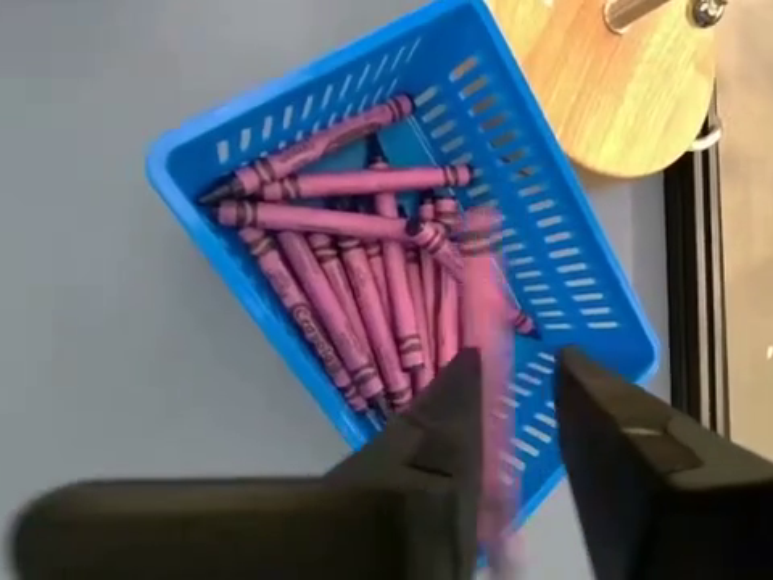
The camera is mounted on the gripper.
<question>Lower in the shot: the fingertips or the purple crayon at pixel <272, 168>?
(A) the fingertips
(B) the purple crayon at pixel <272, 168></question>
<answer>A</answer>
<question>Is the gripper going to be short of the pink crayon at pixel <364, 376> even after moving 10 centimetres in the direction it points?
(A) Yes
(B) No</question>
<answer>B</answer>
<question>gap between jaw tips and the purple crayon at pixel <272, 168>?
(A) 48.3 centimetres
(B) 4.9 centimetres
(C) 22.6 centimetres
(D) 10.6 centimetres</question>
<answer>D</answer>
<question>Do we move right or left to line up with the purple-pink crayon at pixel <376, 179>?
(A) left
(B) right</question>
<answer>A</answer>
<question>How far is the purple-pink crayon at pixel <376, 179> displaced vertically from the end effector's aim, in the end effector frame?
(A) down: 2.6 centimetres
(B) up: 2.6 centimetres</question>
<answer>B</answer>
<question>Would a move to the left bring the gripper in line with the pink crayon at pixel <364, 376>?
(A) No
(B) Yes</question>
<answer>B</answer>
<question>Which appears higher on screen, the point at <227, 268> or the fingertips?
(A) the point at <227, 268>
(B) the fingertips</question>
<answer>A</answer>
